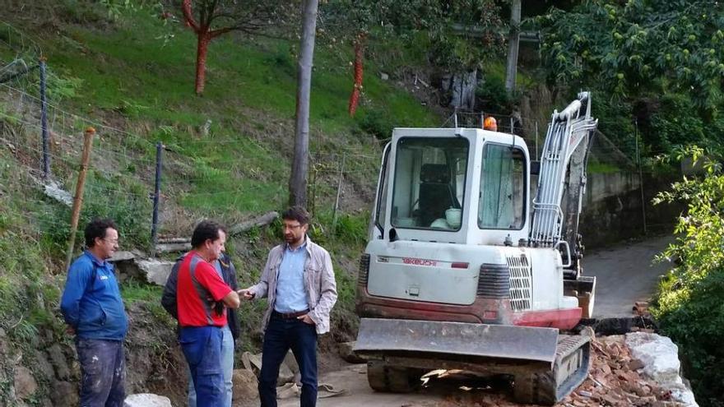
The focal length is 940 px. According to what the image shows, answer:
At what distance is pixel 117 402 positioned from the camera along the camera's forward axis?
25.0ft

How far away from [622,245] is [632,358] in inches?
476

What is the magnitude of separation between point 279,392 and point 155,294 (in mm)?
1718

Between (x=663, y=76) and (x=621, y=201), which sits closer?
(x=663, y=76)

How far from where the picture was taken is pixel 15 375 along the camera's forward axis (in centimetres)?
778

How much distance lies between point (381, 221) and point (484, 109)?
1443cm

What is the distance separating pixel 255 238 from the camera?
13.1 meters

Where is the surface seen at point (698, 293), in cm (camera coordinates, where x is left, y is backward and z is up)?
(-578, -1609, -155)

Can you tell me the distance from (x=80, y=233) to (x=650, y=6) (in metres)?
11.7

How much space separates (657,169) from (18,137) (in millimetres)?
19302

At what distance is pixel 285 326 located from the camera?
8062 mm

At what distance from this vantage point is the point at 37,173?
10766mm

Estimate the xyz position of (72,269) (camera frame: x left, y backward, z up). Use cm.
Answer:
(223, -722, -51)

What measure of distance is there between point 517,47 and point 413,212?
14850mm

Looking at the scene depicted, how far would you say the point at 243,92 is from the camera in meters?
19.3

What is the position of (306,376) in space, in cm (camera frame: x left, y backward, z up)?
(47, -800, -148)

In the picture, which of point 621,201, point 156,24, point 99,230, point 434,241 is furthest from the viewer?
point 621,201

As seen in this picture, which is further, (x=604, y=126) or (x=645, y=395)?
(x=604, y=126)

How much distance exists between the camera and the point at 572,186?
1282cm

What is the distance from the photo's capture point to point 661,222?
83.5ft

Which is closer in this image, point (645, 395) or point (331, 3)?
point (645, 395)

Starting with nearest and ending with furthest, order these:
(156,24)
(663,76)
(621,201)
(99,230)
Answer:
1. (99,230)
2. (663,76)
3. (156,24)
4. (621,201)

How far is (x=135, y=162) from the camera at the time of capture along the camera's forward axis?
13.1m
